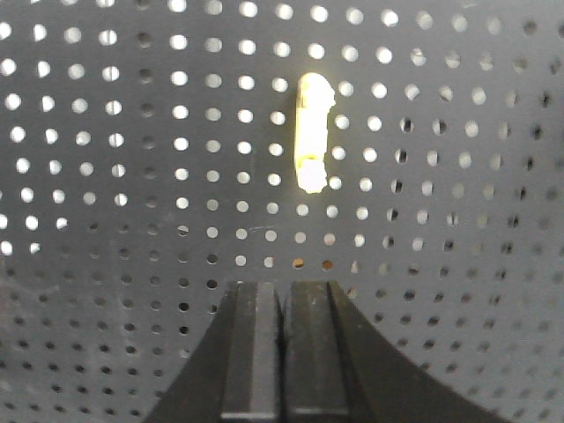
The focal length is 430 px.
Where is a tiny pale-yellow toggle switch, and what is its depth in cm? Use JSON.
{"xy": [315, 94], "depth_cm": 20.7}
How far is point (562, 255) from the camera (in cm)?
24.7
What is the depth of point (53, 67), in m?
0.212
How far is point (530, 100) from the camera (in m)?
0.219
